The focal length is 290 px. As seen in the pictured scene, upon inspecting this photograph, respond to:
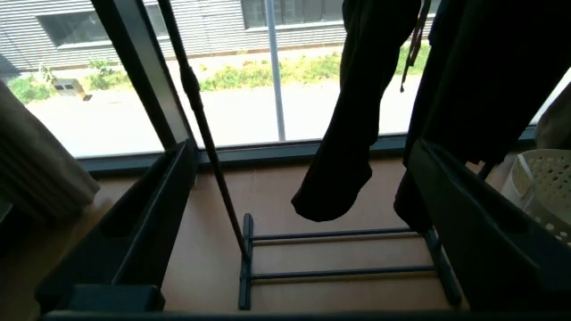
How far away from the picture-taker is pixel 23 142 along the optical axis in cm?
106.7

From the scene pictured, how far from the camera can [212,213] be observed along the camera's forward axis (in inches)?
54.19

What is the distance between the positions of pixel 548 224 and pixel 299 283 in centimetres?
84.6

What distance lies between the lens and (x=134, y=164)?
61.69 inches

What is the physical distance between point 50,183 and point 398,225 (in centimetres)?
150.8

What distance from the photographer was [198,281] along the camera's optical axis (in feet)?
3.73

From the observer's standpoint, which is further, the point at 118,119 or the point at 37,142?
the point at 118,119

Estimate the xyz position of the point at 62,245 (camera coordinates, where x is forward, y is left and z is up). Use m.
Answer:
(1.272, 0.976, -0.376)

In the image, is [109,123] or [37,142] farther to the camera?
[109,123]

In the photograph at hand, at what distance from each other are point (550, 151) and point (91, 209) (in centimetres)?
197.4

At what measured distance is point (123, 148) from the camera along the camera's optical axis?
1665 millimetres

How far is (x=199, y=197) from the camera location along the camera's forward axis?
1.45 m

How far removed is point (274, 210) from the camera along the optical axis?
137.5cm

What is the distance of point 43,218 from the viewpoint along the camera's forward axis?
1.29 m

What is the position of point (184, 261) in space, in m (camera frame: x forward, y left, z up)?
(1.205, 0.410, -0.421)

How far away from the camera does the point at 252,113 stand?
1477 mm

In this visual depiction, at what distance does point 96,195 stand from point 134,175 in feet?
0.66

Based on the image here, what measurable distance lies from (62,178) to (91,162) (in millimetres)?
387

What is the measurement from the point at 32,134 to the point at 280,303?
44.73 inches

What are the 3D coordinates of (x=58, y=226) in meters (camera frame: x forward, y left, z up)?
(1.340, 1.049, -0.307)
